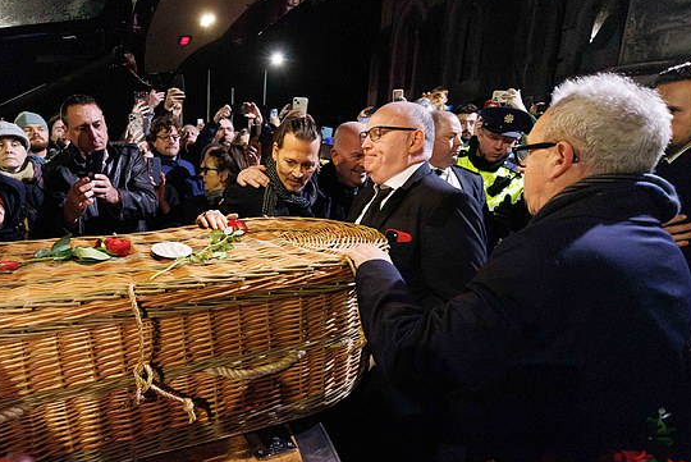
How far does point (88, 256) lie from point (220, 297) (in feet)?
1.45

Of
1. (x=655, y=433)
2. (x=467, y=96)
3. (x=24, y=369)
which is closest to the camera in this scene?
(x=24, y=369)

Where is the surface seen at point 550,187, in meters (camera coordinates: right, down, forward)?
(0.53, -0.11, 1.14)

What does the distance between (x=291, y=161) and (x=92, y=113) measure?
110 centimetres

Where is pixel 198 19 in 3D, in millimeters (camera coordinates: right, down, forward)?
(-718, -1032, 2096)

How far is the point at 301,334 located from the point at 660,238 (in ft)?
2.95

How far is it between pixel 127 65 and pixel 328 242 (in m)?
1.69

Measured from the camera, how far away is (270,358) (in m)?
1.10

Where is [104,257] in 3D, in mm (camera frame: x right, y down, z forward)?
(-661, 73, 1181)

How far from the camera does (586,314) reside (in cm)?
95

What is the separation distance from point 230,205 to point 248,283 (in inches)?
64.0

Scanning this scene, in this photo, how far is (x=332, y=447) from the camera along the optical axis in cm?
125

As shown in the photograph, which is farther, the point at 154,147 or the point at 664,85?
the point at 154,147

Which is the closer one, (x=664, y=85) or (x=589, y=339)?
(x=589, y=339)

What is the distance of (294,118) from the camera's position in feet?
7.66

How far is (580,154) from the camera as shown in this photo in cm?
108

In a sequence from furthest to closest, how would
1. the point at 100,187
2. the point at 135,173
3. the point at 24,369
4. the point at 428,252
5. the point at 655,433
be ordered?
the point at 135,173 > the point at 100,187 > the point at 428,252 > the point at 655,433 > the point at 24,369

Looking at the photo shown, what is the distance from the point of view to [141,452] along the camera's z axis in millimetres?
1030

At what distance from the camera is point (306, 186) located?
264 centimetres

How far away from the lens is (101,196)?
206cm

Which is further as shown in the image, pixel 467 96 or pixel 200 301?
pixel 467 96

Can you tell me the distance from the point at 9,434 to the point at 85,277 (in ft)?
1.15

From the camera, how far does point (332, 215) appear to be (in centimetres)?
281
